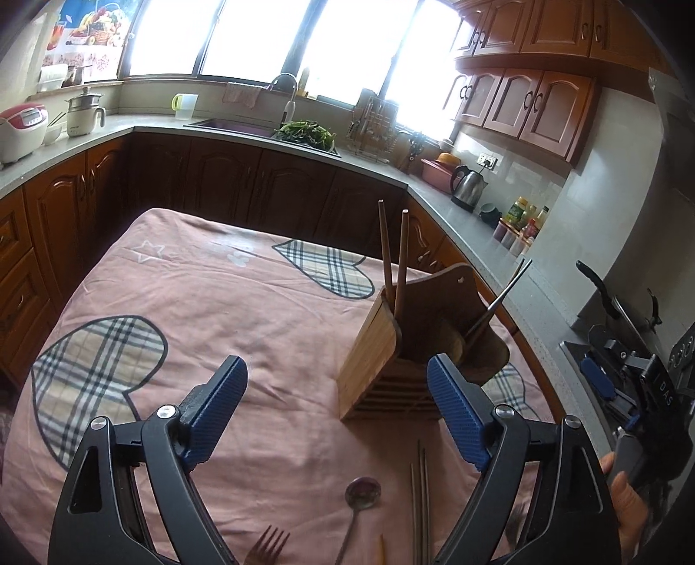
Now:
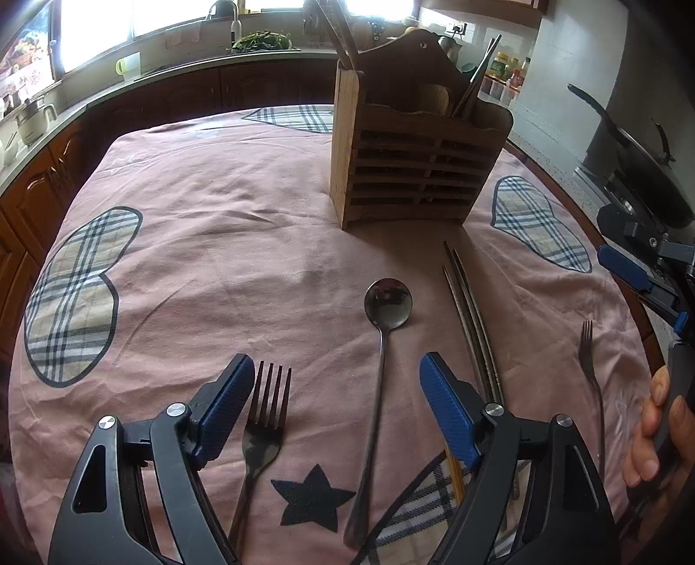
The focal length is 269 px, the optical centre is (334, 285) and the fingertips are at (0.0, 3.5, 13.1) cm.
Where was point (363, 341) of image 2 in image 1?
[339, 515]
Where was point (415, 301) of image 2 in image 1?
[382, 492]
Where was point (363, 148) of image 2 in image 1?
[379, 385]
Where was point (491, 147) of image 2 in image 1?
[482, 380]
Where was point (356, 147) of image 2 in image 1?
[374, 383]
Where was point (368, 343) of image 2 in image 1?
[342, 516]
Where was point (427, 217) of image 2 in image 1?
[410, 418]
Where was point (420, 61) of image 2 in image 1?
[452, 293]
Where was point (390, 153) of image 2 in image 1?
[399, 387]
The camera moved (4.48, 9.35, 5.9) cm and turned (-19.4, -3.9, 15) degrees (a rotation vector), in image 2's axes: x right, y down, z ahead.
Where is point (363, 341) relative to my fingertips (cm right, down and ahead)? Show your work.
Same point in image 1: (339, 515)
Lens distortion: too large to triangulate
Estimated depth ≈ 17.5 cm
Right of the camera = (x - centre x) · depth / focal length = (363 - 334) · 17.5 / 269 = 1.9 cm
Down from the camera = (y - centre y) · depth / focal length = (341 - 285) · 17.5 / 269 = 3.6 cm
From the fingertips = (right, down, depth) - fingertips = (1.9, 3.6, 17.5) - (0.0, 3.5, 13.1) = (1.9, 0.1, 4.4) cm
Between the fingers? no
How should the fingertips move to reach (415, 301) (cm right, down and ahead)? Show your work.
Same point in image 1: (382, 492)
Lens distortion: too large to triangulate
Estimated depth ≈ 19.7 cm
Right of the camera ≈ 6.1 cm
Down from the camera ≈ 1.2 cm
From the fingertips = (right, down, depth) - fingertips = (6.1, 1.2, 19.7) - (0.0, 3.5, 13.1) = (6.1, -2.3, 6.6) cm
Between the fingers? no
